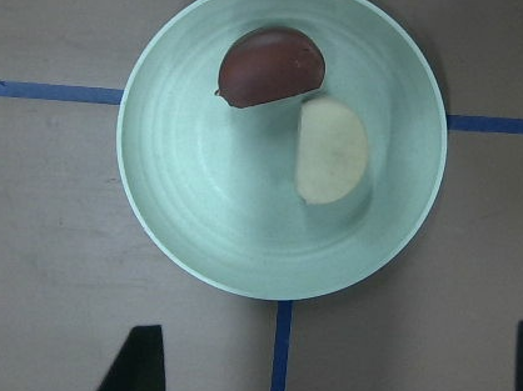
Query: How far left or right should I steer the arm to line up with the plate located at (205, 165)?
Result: It comes to 6.8 cm left.
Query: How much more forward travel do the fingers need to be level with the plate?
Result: 21.6 cm or so.
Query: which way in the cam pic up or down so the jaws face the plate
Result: Shift up.
